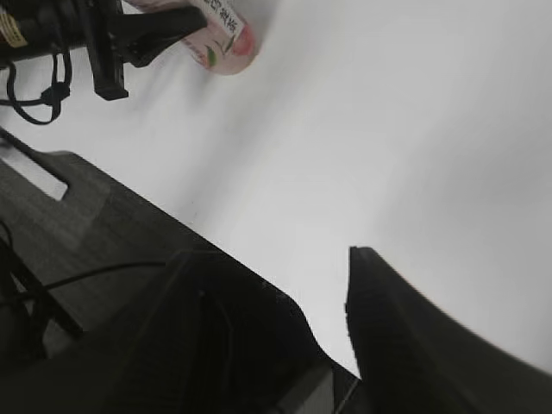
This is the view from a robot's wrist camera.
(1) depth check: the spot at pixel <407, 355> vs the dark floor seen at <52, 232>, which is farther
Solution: The dark floor seen at <52, 232> is further away.
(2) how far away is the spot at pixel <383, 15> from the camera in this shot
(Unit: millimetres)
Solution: 409 mm from the camera.
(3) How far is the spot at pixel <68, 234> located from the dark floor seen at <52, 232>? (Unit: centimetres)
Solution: My estimate is 7.6 cm.
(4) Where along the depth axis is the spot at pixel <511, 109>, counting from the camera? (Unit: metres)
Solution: About 0.359 m.
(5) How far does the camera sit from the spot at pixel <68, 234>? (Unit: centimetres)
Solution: Its depth is about 150.1 cm.
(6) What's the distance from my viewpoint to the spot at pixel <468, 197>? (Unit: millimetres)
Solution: Estimated at 361 mm.
